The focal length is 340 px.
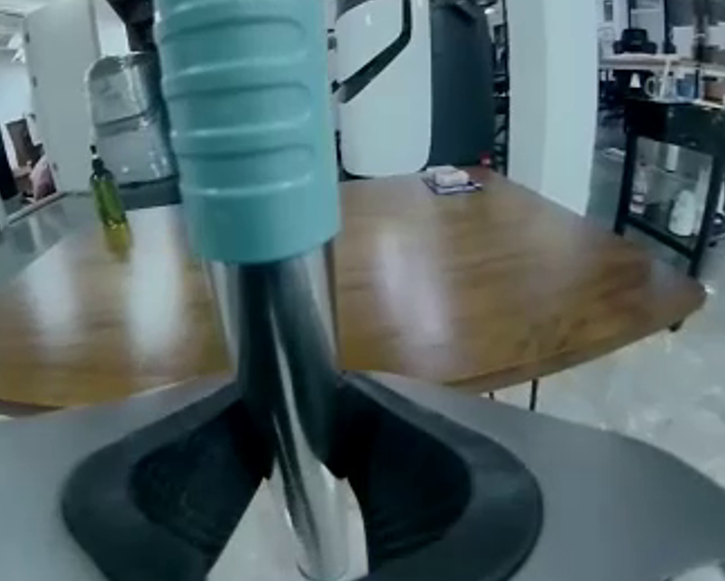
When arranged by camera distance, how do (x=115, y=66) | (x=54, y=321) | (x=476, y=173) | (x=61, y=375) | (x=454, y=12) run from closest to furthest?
(x=61, y=375), (x=54, y=321), (x=476, y=173), (x=454, y=12), (x=115, y=66)

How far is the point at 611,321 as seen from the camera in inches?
12.23

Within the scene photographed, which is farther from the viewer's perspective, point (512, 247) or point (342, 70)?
point (342, 70)

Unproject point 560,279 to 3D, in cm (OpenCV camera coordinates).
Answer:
(22.9, -0.5, 38.0)

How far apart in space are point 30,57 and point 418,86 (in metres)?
3.713

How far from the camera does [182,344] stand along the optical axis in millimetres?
329

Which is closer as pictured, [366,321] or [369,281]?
[366,321]

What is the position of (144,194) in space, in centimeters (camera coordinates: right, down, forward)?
(-138.1, -56.1, 181.0)

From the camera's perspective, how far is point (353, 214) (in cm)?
59.5

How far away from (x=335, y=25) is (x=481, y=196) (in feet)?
3.791

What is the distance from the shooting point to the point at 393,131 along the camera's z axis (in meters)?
1.289

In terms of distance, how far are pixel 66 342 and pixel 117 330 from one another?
0.068 meters

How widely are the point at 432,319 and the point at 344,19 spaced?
4.464 feet

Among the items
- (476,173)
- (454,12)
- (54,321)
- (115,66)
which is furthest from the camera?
(115,66)

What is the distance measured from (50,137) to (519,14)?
3949mm

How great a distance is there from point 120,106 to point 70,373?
2.074 m

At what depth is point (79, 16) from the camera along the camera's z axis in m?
1.681

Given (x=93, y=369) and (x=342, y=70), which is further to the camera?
(x=342, y=70)

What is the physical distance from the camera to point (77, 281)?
43.2 cm

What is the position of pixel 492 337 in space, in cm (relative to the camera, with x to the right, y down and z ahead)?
(11.9, 4.6, 31.6)

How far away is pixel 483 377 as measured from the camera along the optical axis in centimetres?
28.2

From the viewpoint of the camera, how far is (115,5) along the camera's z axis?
149.8 centimetres

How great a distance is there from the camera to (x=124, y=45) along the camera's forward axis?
212.3cm
